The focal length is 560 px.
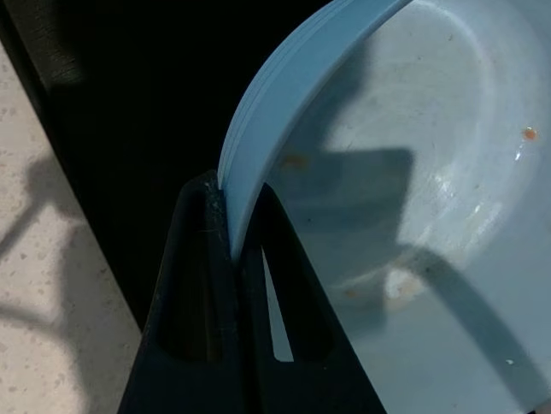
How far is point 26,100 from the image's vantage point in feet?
0.692

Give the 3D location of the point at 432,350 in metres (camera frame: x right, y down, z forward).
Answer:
(0.053, 0.049, 0.201)

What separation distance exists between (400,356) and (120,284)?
0.381 ft

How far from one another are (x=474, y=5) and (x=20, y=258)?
189mm

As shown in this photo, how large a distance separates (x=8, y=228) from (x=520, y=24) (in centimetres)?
19.6

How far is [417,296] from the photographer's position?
20.9 cm

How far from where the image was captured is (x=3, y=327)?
0.226 metres

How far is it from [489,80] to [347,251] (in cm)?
7.0

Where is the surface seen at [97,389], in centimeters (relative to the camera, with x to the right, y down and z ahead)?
(-8.1, 8.4, 24.3)

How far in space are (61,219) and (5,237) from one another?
2.5cm

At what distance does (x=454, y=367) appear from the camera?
197 millimetres

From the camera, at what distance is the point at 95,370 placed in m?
0.241

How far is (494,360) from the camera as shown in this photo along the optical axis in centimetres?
19.5

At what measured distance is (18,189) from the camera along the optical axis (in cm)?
21.8

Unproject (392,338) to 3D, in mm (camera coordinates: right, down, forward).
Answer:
(40, 46, 205)

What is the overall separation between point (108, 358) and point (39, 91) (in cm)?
12.1

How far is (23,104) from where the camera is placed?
0.211 meters

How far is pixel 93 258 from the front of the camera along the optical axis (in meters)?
0.232
